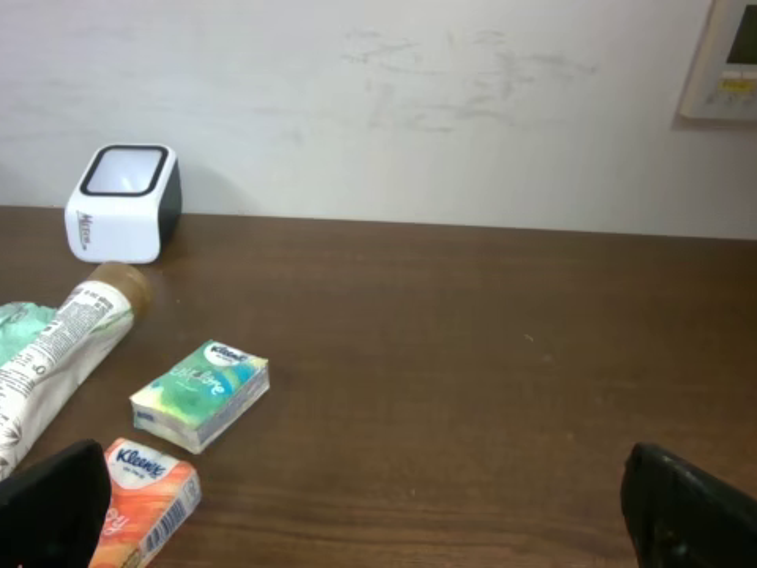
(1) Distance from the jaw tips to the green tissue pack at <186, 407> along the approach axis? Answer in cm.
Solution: The approach depth from the fingertips to the green tissue pack at <186, 407> is about 17.3 cm.
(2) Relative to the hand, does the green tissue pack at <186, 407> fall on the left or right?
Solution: To bring the tool in line with the green tissue pack at <186, 407>, nudge it left.
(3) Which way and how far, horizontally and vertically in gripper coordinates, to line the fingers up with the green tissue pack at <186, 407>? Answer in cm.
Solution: The in-plane displacement from the gripper axis to the green tissue pack at <186, 407> amounts to 10.4 cm to the left and 12.3 cm down.
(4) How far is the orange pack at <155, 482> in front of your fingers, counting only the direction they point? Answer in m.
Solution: The orange pack at <155, 482> lies ahead of the gripper tips, along the gripper axis, by 0.124 m.
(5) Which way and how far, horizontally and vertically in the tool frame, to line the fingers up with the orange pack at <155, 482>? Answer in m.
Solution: The sideways and vertical offset from the gripper's axis to the orange pack at <155, 482> is 0.106 m to the left and 0.132 m down.
